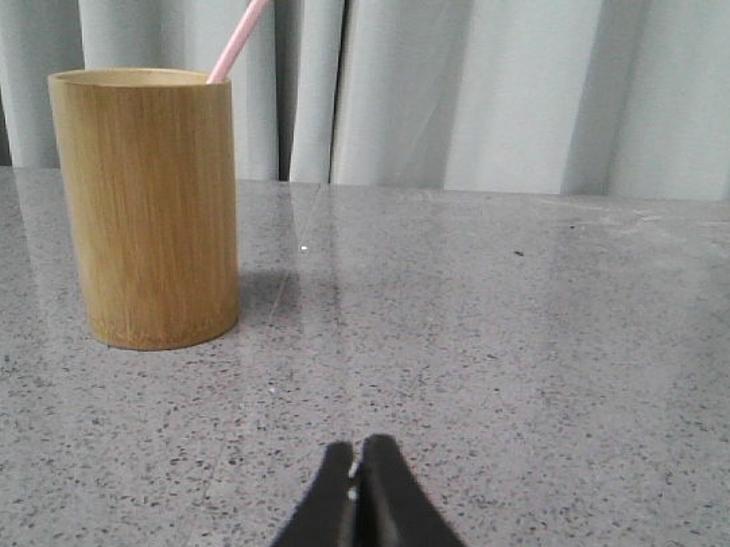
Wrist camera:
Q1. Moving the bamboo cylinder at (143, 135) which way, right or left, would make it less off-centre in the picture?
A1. right

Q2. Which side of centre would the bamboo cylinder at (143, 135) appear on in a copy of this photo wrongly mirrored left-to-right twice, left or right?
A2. left

